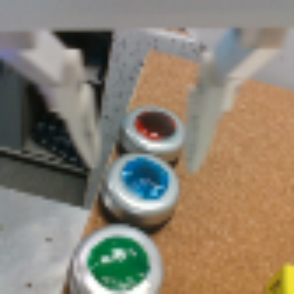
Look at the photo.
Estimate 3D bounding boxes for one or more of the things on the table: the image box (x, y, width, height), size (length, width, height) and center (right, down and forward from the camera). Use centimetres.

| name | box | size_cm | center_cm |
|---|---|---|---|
| blue silver round button | [102, 154, 76, 74] | [6.5, 6.1, 4.3] | [-0.9, 4.3, 33.1] |

